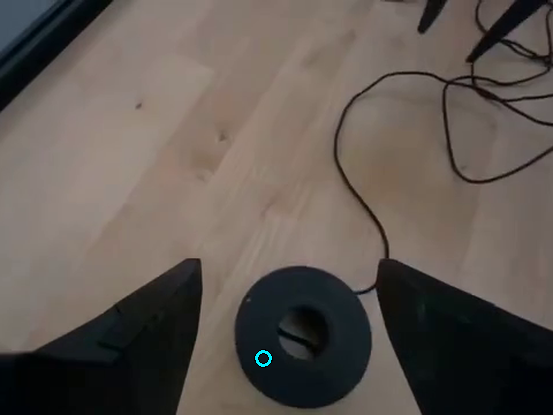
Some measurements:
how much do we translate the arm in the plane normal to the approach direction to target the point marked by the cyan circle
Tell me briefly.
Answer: Jog 0.6 centimeters to the left and 7.6 centimeters down.
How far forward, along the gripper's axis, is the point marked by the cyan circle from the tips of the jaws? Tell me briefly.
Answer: About 5.2 centimeters, forward only.
